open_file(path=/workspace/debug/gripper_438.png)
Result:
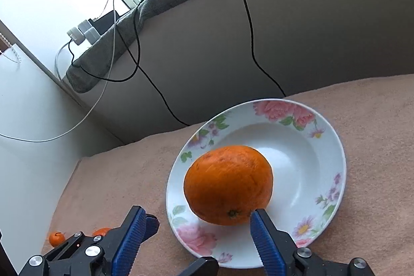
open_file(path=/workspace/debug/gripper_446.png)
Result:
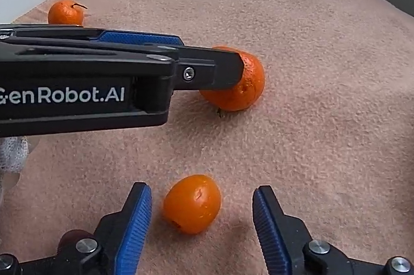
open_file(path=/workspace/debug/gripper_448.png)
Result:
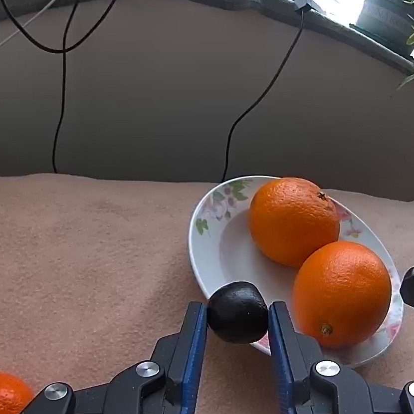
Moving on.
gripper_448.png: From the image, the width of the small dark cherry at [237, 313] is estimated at 24 mm.
